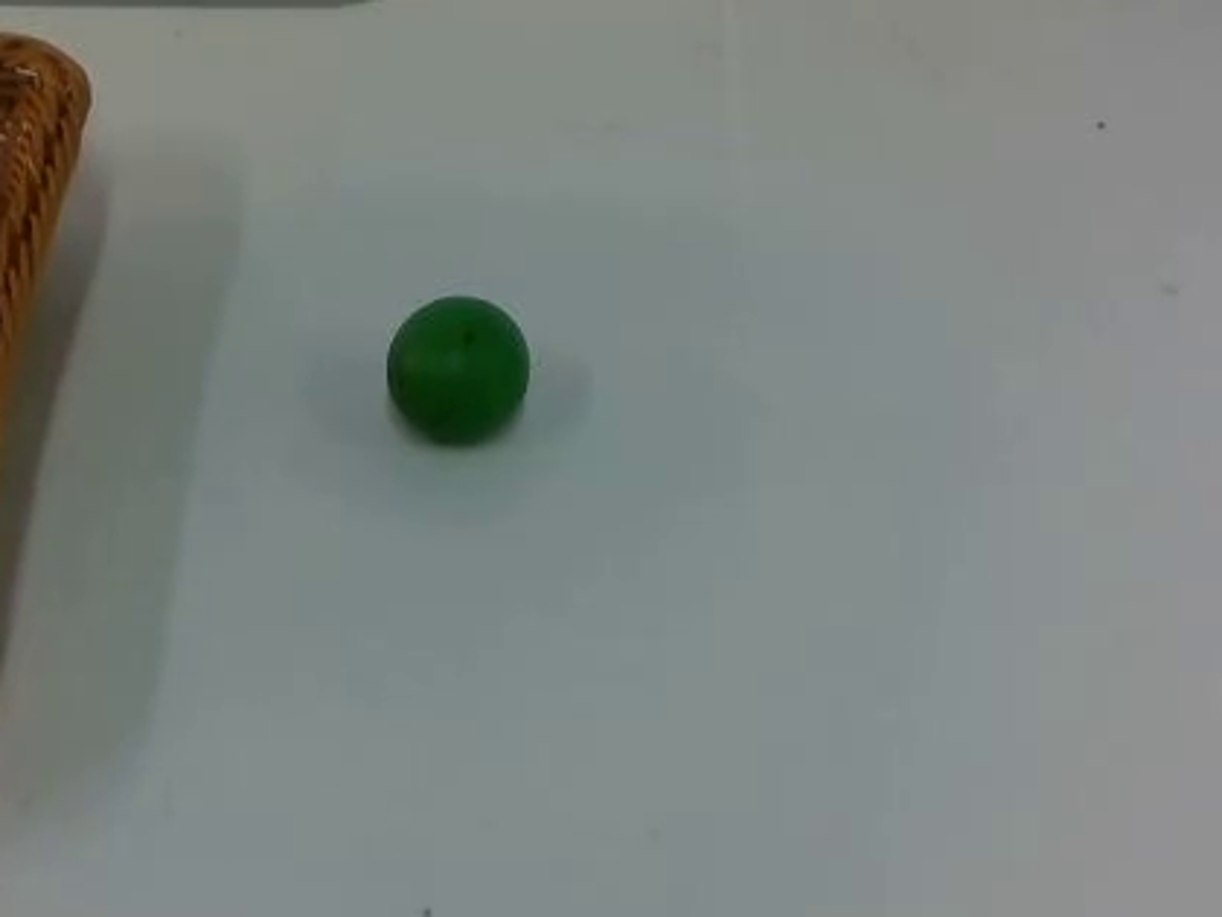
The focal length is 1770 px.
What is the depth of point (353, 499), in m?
0.538
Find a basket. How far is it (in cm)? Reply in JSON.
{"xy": [10, 231], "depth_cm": 53.0}
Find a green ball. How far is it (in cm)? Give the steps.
Pixel: (458, 368)
Edge pixels: (458, 298), (458, 446)
Size in the image = 446 - 298 = 148 px
Real size: about 4.5 cm
Distance = focal length * real size / size in the image = 1770 * 4.5 / 148 = 53.8 cm
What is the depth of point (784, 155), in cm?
64.2
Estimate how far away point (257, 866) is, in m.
0.455
